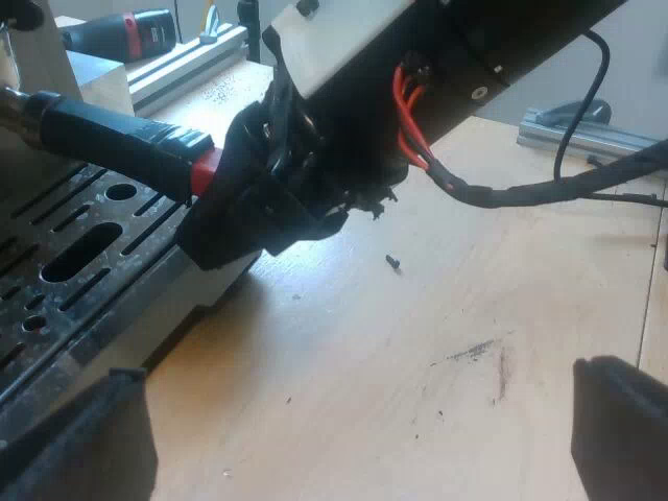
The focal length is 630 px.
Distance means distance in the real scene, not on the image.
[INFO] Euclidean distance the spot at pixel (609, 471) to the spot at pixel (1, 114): 11.1 in
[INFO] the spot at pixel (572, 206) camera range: 20.7 in
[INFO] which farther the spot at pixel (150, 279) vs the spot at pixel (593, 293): the spot at pixel (593, 293)
